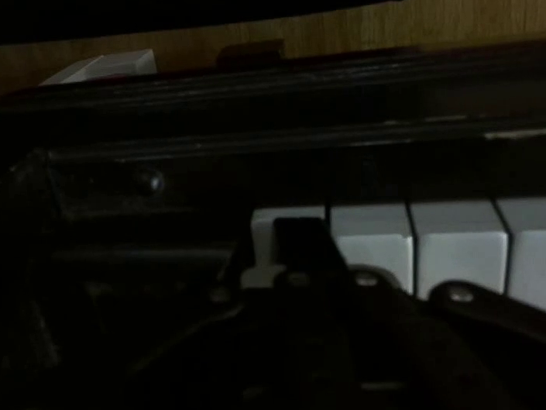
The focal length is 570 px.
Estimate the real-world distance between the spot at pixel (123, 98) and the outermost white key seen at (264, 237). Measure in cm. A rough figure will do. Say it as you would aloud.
Eight centimetres
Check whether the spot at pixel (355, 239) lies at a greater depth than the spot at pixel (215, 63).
Nope
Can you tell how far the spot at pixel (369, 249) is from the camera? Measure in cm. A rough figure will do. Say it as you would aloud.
Sixteen centimetres
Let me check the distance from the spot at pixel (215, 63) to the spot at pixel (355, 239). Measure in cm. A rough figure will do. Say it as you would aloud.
Seventy-five centimetres
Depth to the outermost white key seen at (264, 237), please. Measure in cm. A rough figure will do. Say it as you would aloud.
Seventeen centimetres
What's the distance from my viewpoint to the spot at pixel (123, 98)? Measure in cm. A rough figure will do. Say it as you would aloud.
Twenty-one centimetres
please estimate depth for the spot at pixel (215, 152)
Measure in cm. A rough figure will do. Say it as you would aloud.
Seventeen centimetres
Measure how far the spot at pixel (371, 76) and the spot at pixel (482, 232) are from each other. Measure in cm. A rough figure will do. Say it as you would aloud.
Seven centimetres
